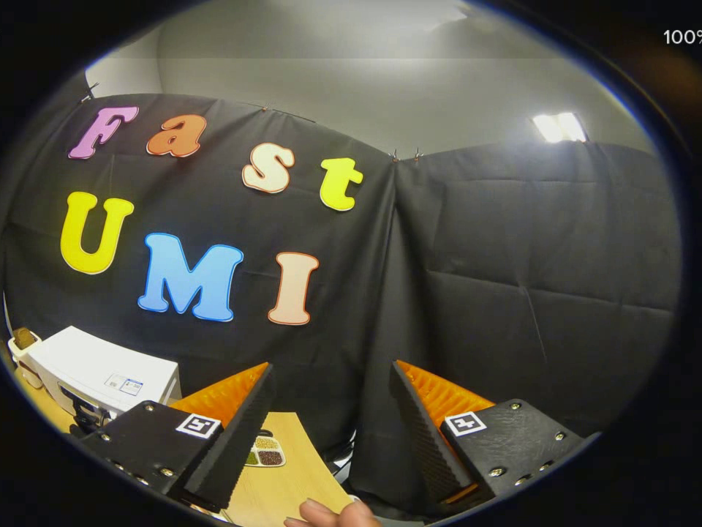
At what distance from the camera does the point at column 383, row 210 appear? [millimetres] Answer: It's roughly 988 mm from the lens.
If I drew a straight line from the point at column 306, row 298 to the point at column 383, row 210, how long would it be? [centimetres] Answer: Looks like 53.7 cm.
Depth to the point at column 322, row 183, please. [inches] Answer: 34.1 in or so.
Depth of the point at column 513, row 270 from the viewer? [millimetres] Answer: About 550 mm.
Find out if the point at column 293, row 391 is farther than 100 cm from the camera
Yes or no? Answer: no
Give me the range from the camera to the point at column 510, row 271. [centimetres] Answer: Approximately 55.6 cm.
